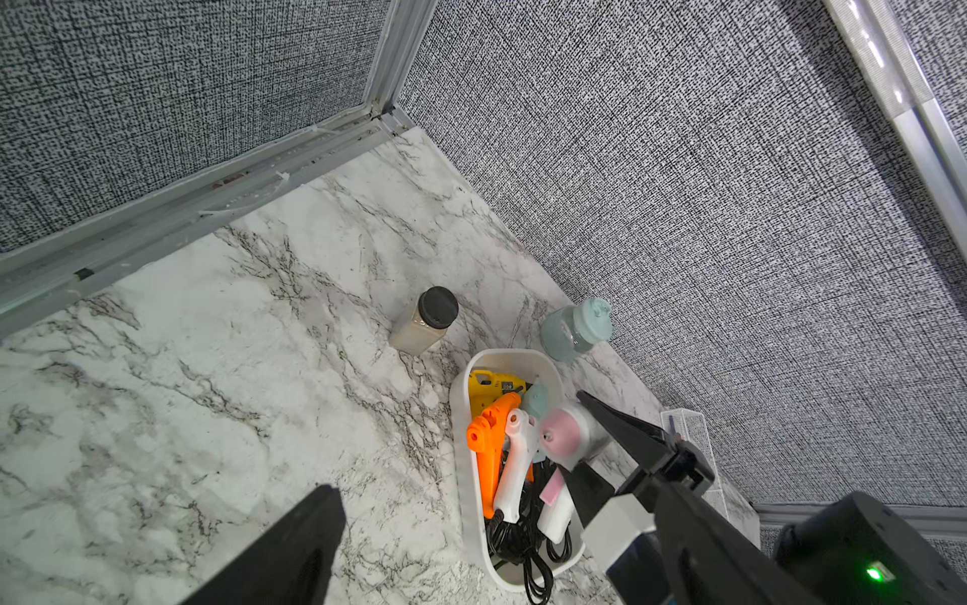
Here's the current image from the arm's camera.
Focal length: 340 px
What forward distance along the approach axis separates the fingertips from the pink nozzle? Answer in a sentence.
That'd be 12.5 cm.
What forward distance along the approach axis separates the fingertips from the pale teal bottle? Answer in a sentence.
That'd be 39.3 cm.
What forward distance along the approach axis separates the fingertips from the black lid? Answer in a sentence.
That'd be 26.3 cm.
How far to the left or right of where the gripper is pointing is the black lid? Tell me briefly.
Close to 5.9 cm to the left.
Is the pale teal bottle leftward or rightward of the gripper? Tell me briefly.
Right, that's it.
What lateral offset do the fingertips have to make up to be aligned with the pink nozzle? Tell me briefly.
From here, 5.1 cm to the right.
